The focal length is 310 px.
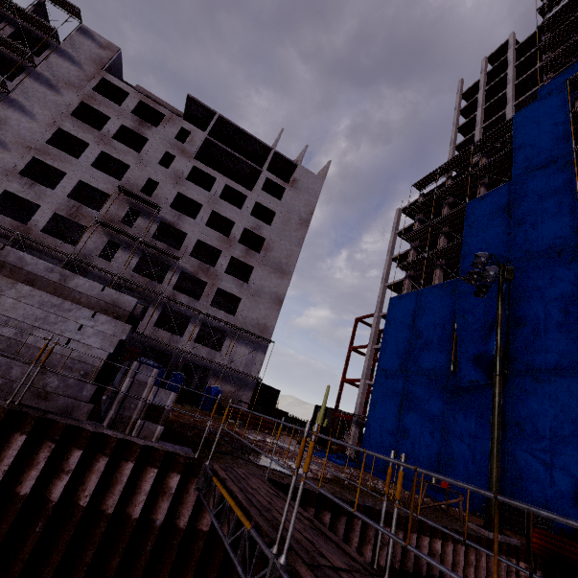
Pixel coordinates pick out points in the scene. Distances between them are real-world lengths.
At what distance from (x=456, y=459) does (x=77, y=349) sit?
21.8 metres

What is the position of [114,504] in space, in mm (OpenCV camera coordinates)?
(-3433, 4237, 6050)

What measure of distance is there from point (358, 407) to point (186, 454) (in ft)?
92.0

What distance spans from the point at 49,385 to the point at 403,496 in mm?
14567

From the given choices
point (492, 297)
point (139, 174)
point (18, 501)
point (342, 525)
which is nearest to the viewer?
point (18, 501)

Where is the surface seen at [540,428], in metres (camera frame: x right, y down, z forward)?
(13.23, 7.37, 16.30)

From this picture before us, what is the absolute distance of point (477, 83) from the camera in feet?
154

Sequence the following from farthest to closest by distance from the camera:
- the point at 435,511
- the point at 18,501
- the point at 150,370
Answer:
the point at 435,511 > the point at 150,370 > the point at 18,501

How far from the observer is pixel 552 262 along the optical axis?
19385mm

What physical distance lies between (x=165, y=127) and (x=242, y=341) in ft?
83.7

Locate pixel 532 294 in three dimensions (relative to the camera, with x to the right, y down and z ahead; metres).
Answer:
(15.49, 0.35, 19.62)

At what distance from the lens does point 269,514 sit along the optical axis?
4.61 m

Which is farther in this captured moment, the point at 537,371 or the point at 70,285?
the point at 537,371

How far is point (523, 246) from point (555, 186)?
470 cm

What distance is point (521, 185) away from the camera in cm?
2390

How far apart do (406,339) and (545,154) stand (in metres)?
17.7

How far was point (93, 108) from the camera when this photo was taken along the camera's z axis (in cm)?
3154

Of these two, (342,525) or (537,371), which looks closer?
(342,525)

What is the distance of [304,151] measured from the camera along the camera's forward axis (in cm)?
4263

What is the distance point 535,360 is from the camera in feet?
58.6

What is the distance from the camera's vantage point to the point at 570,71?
97.0ft

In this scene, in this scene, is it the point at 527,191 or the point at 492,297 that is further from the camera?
the point at 527,191

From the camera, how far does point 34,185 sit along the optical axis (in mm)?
27413
